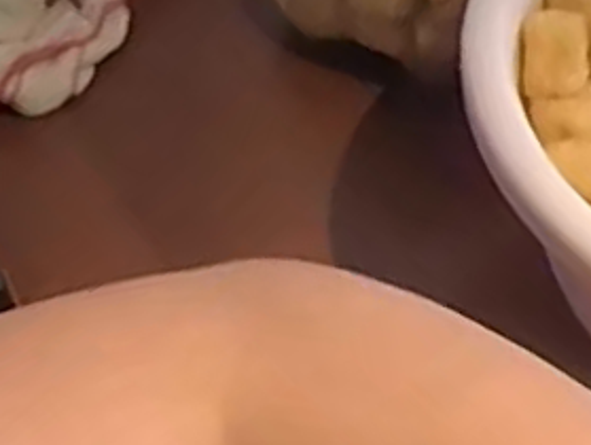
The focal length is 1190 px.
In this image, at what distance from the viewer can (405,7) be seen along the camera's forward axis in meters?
0.607

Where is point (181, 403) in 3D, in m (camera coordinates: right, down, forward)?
(-0.023, 0.036, 0.240)

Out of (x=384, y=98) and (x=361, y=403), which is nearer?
(x=361, y=403)

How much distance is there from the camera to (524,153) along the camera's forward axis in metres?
0.433

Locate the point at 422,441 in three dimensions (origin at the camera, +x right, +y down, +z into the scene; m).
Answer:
(0.025, 0.044, 0.238)

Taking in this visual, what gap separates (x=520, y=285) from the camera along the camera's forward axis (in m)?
0.698

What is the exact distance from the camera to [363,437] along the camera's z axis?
0.783 feet

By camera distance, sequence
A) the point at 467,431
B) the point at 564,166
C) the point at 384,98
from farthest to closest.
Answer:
the point at 384,98 → the point at 564,166 → the point at 467,431

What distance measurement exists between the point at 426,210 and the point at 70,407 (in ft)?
1.499

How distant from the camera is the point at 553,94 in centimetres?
50.3

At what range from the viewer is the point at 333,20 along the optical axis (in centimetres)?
63.3

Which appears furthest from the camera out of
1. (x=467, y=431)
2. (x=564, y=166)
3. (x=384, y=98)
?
(x=384, y=98)

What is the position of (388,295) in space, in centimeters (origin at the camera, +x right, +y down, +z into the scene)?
(2.1, 1.7, 27.2)

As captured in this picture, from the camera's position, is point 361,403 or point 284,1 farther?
point 284,1

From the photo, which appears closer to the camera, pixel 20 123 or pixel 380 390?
pixel 380 390

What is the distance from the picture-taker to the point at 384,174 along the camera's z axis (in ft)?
2.138

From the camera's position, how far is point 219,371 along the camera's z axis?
0.803ft

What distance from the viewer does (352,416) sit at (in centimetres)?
24.1

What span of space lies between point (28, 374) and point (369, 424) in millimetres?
68

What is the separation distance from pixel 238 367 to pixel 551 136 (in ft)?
0.970

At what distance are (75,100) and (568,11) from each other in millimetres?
276

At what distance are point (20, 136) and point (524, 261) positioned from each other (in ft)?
0.966

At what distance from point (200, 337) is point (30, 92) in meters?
0.406
